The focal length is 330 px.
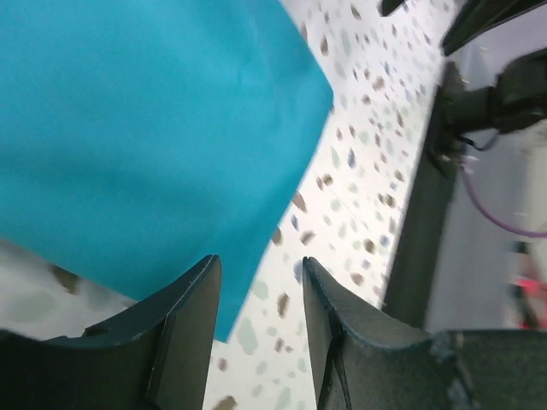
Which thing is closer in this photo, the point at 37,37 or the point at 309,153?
the point at 37,37

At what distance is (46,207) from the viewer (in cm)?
15.1

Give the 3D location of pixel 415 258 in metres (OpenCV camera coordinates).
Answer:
(0.178, 0.066, 0.433)

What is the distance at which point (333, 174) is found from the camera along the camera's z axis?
32.6 centimetres

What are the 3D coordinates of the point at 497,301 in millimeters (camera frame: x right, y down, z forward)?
(443, 191, 669)

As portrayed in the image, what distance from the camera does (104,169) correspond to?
16.7 centimetres

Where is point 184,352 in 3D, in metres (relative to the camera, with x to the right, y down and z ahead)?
(-0.025, 0.039, 0.089)

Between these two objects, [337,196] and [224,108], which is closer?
[224,108]

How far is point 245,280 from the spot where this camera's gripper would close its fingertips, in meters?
0.094

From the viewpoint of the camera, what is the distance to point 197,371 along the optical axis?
10.3cm

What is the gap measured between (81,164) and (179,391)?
124 millimetres

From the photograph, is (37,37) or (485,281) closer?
(37,37)

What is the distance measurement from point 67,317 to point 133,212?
0.202 feet

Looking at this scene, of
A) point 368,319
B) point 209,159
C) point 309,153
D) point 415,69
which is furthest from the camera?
point 415,69

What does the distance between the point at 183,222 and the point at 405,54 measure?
40.1 centimetres

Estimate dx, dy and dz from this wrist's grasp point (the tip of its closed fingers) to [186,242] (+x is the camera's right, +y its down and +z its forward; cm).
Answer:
(-4.8, -0.4, 5.3)

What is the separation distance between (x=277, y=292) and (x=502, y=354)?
0.796 ft

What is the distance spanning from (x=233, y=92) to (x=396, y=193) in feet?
0.861

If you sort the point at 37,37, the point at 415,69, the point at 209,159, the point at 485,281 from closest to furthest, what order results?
the point at 37,37 < the point at 209,159 < the point at 415,69 < the point at 485,281

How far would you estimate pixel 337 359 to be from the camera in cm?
6.9

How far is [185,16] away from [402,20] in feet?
1.184

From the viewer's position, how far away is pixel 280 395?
0.265 meters

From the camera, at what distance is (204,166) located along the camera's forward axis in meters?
0.208

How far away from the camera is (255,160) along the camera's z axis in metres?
0.239

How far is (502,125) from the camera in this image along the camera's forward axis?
44.5 centimetres

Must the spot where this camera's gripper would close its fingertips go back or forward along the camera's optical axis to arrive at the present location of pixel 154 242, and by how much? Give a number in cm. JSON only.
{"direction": "forward", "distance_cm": 3.9}

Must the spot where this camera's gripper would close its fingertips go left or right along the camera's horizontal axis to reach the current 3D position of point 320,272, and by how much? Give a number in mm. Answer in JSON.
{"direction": "right", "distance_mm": 23}
